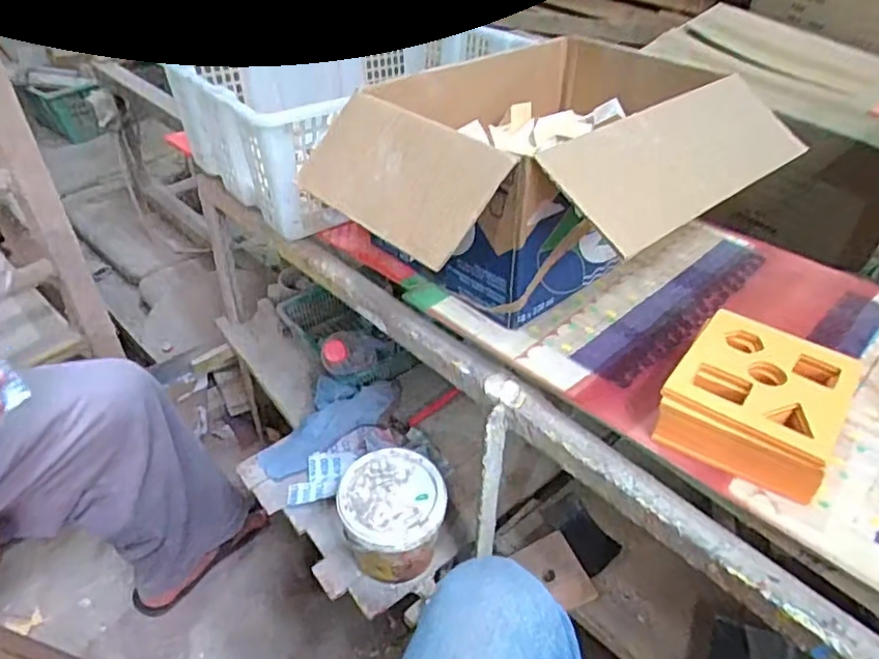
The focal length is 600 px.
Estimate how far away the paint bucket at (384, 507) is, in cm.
75.5
